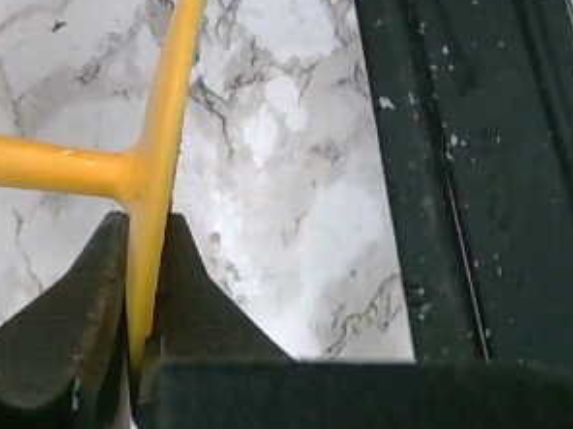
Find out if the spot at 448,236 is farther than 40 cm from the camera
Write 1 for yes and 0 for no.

0

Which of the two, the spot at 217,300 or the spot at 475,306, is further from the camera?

The spot at 475,306 is farther.

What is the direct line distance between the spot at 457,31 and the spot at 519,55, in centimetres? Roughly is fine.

Somewhere around 3 cm.

